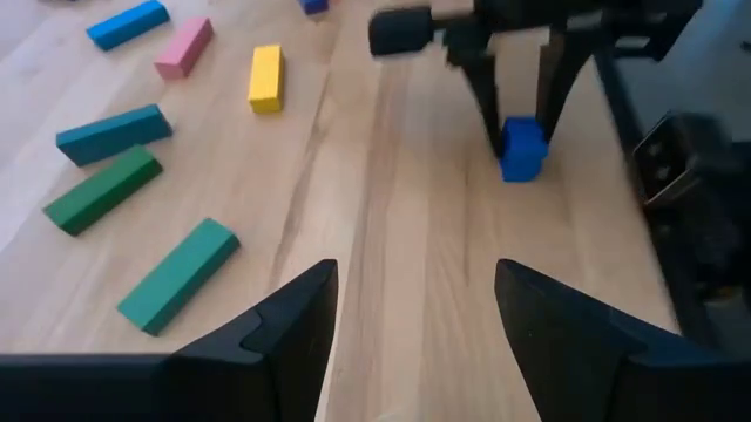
Q: If pixels are streamed from the bottom row upward, does the green bar seen at (x=170, y=285) arrive after the red block seen at (x=176, y=62)?
A: no
Q: Compared with the green bar seen at (x=170, y=285), does the red block seen at (x=176, y=62) have more room between it and the photo's top edge?
A: no
Q: To get the green bar seen at (x=170, y=285) more centred, should the arm rotate the camera a bit left?
A: yes
Q: Right or left: which direction should I push the green bar seen at (x=170, y=285) to close its gap with the photo's centre line?
A: right
Q: Does the green bar seen at (x=170, y=285) fail to be farther from the camera than the red block seen at (x=176, y=62)?
A: yes
